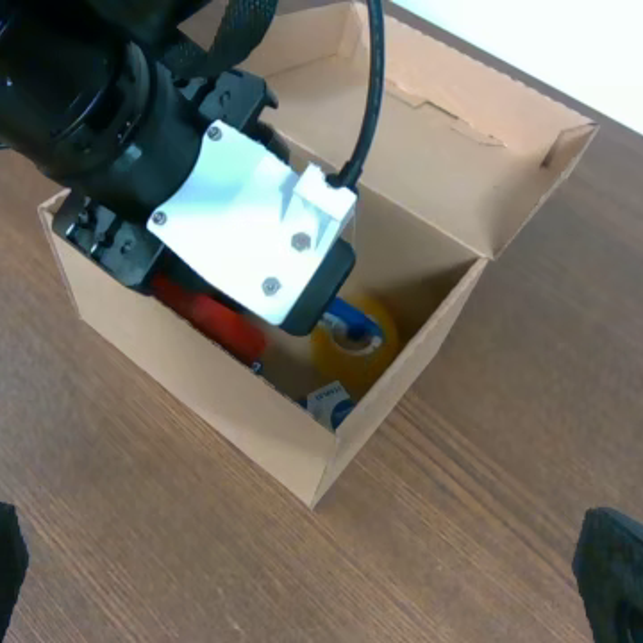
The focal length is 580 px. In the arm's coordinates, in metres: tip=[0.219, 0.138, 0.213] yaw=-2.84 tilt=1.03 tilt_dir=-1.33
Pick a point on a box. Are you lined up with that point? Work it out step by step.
Box: at (479, 143)
Spot straight below the gripper: below the picture
Gap right in the picture ≈ 0.131 m
Gap up in the picture ≈ 0.293 m
Picture right, in the arm's axes = (cos(yaw), sin(yaw)) = (cos(-2.84), sin(-2.84)) = (-0.955, -0.297)
Picture up, in the arm's axes = (-sin(yaw), cos(yaw)) = (0.297, -0.955)
Move = gap right * picture right + gap up * picture up = 0.131 * (-0.955, -0.297) + 0.293 * (0.297, -0.955) = (-0.038, -0.319) m
Goal = tip + move = (0.219, 0.138) + (-0.038, -0.319) = (0.181, -0.181) m
Distance to move = sqrt((-0.038)^2 + (-0.319)^2) = 0.321 m
Lined up (within 0.02 m)? 0.321 >= 0.02, so no
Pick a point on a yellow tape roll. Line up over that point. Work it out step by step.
Yellow tape roll: at (352, 365)
Spot straight below the gripper: below the picture
Gap right in the picture ≈ 0.051 m
Gap up in the picture ≈ 0.155 m
Picture right, in the arm's axes = (cos(yaw), sin(yaw)) = (cos(-2.84), sin(-2.84)) = (-0.955, -0.297)
Picture up, in the arm's axes = (-sin(yaw), cos(yaw)) = (0.297, -0.955)
Move = gap right * picture right + gap up * picture up = 0.051 * (-0.955, -0.297) + 0.155 * (0.297, -0.955) = (-0.003, -0.163) m
Goal = tip + move = (0.219, 0.138) + (-0.003, -0.163) = (0.216, -0.025) m
Distance to move = sqrt((-0.003)^2 + (-0.163)^2) = 0.163 m
Lined up before moving (within 0.02 m)? 0.163 >= 0.02, so no
